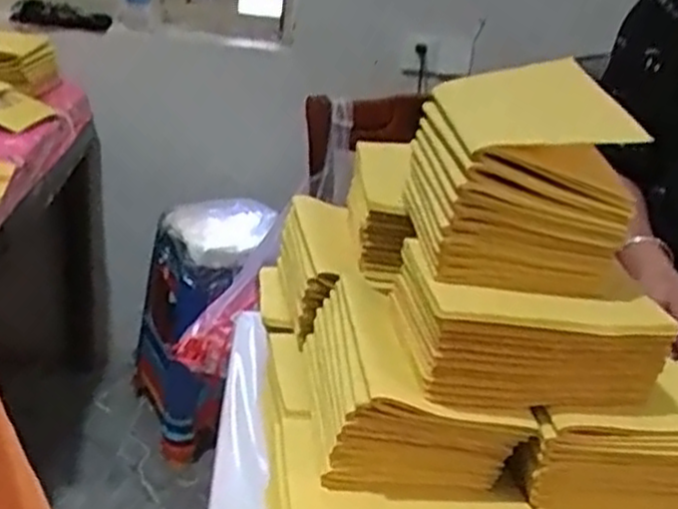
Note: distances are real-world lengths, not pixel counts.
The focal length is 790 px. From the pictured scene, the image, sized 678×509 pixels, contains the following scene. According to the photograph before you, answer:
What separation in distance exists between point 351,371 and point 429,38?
1.625 m

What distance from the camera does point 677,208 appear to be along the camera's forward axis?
0.855 metres

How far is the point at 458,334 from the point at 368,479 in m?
0.119

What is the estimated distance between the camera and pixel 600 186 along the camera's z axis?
498mm

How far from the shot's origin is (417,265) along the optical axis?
540mm

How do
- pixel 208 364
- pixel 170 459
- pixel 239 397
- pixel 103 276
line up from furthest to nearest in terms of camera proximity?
pixel 103 276, pixel 170 459, pixel 208 364, pixel 239 397

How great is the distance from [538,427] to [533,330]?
7.0 centimetres

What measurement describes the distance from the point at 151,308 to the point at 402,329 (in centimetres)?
167.0

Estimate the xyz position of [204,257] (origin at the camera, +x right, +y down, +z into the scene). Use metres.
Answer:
(-0.295, 0.008, 1.750)

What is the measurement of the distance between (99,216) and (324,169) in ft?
3.244

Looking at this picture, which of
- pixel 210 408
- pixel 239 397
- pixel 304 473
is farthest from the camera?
pixel 210 408

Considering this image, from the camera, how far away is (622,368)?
511 mm

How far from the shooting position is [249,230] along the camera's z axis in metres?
1.931

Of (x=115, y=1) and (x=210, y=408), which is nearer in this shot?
(x=210, y=408)

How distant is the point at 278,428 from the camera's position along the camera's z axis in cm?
57.0

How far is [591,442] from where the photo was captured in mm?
510

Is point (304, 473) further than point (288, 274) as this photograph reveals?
No

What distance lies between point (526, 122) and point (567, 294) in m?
0.273

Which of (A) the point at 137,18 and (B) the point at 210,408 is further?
(A) the point at 137,18

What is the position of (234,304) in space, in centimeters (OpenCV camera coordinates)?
(-18.7, 9.0, 142.1)

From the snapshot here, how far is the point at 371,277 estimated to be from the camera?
65.7 cm

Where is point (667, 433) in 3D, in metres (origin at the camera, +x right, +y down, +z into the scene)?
(0.214, 0.117, 0.509)

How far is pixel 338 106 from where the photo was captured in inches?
53.81
